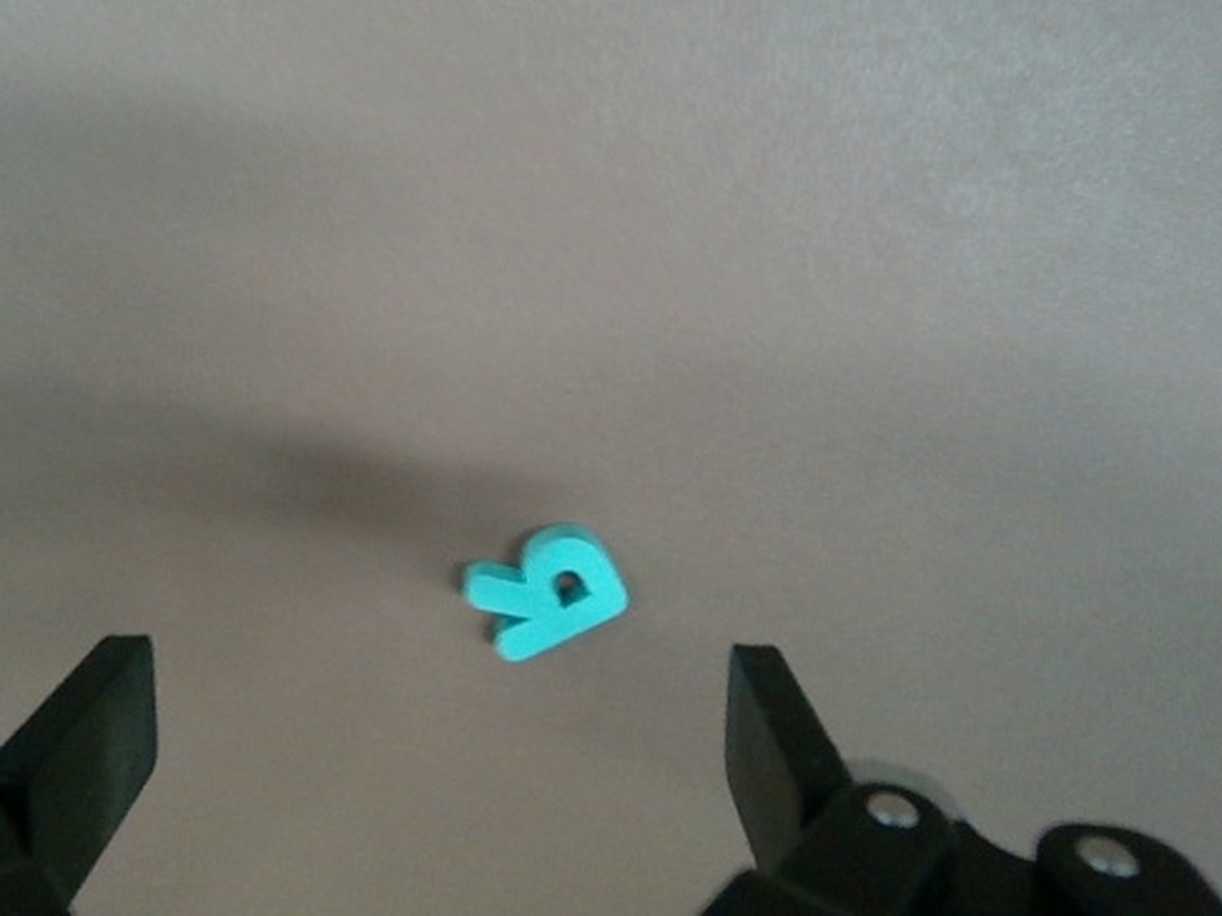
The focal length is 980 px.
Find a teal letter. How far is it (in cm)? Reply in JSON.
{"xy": [548, 591], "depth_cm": 23.6}
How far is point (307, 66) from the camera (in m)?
0.215
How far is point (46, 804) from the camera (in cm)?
11.6
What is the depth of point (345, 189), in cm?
22.1
